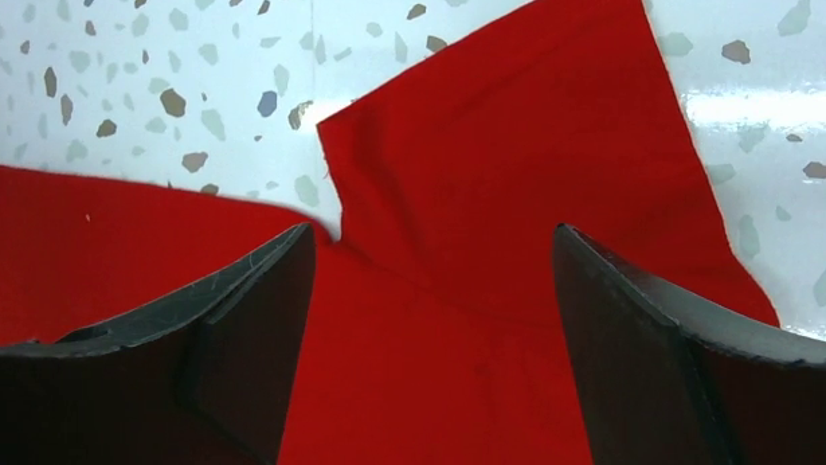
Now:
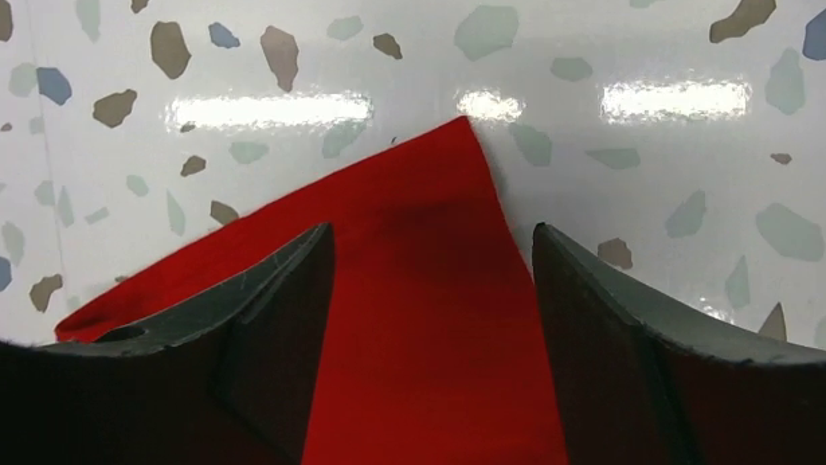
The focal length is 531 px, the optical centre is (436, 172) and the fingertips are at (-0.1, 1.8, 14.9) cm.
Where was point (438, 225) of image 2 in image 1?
[598, 40]
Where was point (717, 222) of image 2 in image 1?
[820, 21]
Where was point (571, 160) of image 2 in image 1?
out of view
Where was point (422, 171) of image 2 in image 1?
out of view
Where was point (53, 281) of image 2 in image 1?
[305, 106]
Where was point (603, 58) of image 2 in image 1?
out of view
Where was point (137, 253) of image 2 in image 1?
[368, 79]
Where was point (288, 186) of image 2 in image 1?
[484, 20]
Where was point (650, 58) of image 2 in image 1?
out of view
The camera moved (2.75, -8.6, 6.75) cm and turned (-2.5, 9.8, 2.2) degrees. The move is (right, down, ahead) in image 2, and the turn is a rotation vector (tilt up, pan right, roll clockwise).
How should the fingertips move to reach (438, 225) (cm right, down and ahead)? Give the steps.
In image 1: (598, 40)
Lens distortion: small
With the camera's turn undone = (598, 40) rotated by (2.5, -9.8, -2.2) degrees = (499, 16)
Disparity in y = 16 - 225 = -209 px
Pixels from centre = 16 - 172 = -156 px
Depth = (focal length * move down - pixels from centre * move ahead) / disparity = (531 * (-8.6) - (-156) * 6.75) / (-209) = (-4566.6 - (-1053)) / (-209) = -3513.6 / (-209) = 16.8 cm
Right of the camera = (x - centre x) * depth / focal length = (438 - 436) * 16.8 / 531 = 0.1 cm
Down from the camera = (y - centre y) * depth / focal length = (225 - 172) * 16.8 / 531 = 1.7 cm
Offset = (right, down, depth) - fingertips = (0.1, 1.7, 16.8) - (-0.1, 1.8, 14.9) = (0.2, -0.1, 1.9) cm
Between the fingers? maybe
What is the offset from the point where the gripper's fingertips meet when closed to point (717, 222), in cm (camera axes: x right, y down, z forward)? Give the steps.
In image 1: (820, 21)
Lens distortion: small
With the camera's turn undone = (820, 21) rotated by (2.5, -9.8, -2.2) degrees = (694, 0)
Disparity in y = 0 - 222 = -222 px
Pixels from centre = 0 - 172 = -172 px
Depth = (focal length * move down - pixels from centre * move ahead) / disparity = (531 * (-8.6) - (-172) * 6.75) / (-222) = (-4566.6 - (-1161)) / (-222) = -3405.6 / (-222) = 15.3 cm
Right of the camera ≈ 8.2 cm
Down from the camera ≈ 1.5 cm
Offset = (right, down, depth) - fingertips = (8.2, 1.5, 15.3) - (-0.1, 1.8, 14.9) = (8.3, -0.3, 0.4) cm
Between the fingers? no
